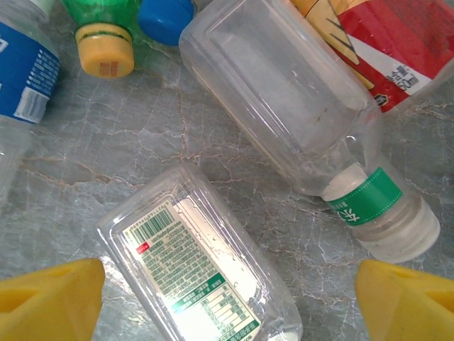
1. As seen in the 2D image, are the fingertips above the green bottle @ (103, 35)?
No
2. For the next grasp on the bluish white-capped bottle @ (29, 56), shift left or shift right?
Left
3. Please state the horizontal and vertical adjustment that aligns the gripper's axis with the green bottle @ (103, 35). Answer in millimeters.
70 mm left / 72 mm up
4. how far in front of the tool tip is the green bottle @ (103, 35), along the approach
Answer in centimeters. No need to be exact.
10 cm
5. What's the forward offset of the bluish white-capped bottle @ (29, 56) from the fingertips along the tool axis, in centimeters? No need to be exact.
10 cm
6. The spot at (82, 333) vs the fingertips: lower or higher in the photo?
Lower
